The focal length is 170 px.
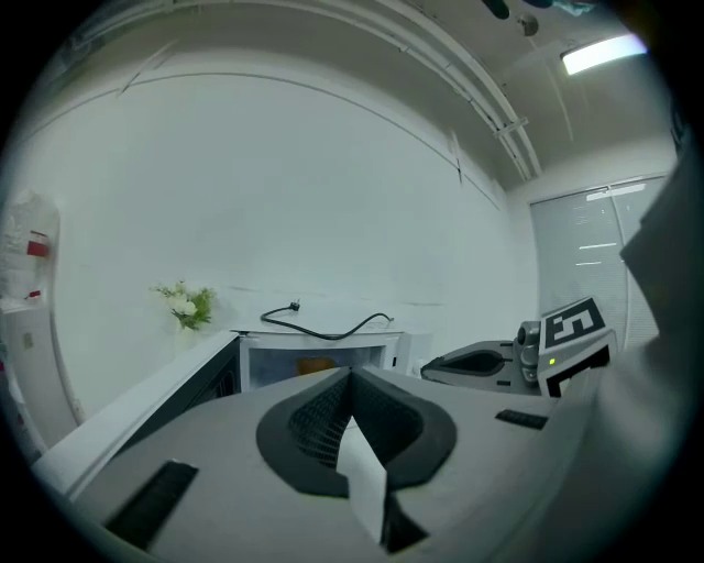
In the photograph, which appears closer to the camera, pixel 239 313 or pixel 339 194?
pixel 239 313

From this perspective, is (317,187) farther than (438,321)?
No

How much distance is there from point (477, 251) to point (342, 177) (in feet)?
3.910

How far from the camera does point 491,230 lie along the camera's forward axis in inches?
52.11

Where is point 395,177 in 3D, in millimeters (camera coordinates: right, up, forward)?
(233, 571, 819)

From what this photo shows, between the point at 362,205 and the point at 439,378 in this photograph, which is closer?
the point at 439,378

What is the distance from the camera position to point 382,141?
79.9 cm

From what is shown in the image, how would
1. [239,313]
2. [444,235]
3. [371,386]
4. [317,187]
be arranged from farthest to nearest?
[444,235] > [317,187] > [239,313] > [371,386]

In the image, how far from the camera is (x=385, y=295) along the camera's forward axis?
0.758 meters

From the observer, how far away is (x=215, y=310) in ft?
1.504

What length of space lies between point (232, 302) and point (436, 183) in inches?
52.19

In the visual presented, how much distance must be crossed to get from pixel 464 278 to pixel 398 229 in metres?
0.661

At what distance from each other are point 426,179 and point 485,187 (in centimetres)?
113.9

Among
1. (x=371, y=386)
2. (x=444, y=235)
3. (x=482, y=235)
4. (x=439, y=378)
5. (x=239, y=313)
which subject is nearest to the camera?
(x=371, y=386)

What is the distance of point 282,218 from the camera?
1.898ft

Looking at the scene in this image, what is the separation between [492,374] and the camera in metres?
0.128

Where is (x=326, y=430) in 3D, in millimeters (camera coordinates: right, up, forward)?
(-15, -82, 72)

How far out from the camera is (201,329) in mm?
388

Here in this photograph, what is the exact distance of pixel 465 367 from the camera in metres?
0.173

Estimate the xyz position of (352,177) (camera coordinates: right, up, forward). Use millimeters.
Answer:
(-3, 485, 708)

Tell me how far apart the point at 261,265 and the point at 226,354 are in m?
0.427

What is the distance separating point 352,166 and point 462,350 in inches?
33.18

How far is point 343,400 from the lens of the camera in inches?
3.61
